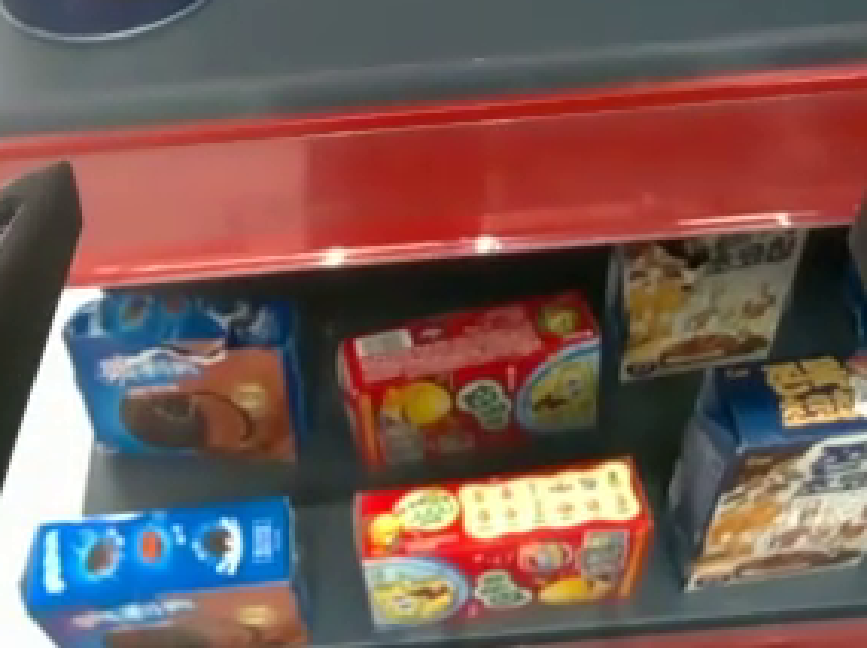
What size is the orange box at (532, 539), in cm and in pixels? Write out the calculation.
True size ≈ 14.4 cm
Edge pixels: (364, 562), (648, 524)
Apparent size = √((648 − 364)² + (562 − 524)²) = 287 px
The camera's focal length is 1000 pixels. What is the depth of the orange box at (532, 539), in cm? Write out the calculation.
Distance = focal length × true size ÷ apparent size = 1000 × 14.4 ÷ 287 = 50.2 cm
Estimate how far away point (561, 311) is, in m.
0.568
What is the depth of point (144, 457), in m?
0.609
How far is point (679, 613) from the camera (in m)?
0.534
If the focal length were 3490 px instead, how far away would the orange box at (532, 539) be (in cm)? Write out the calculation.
Distance = focal length × true size ÷ apparent size = 3490 × 14.4 ÷ 287 = 175.1 cm
